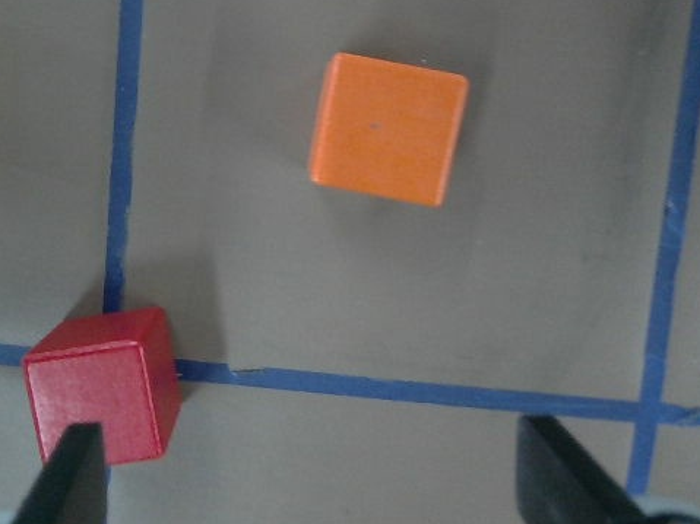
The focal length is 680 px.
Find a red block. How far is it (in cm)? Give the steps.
Location: (101, 368)
Edges: (91, 317), (115, 463)
Apparent size = √((115 − 91)² + (463 − 317)²) = 148 px
Actual size ≈ 6.2 cm
Depth = focal length × actual size / apparent size = 680 × 6.2 / 148 = 28.5 cm
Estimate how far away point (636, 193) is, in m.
0.294
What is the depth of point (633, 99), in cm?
29.0
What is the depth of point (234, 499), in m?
0.318
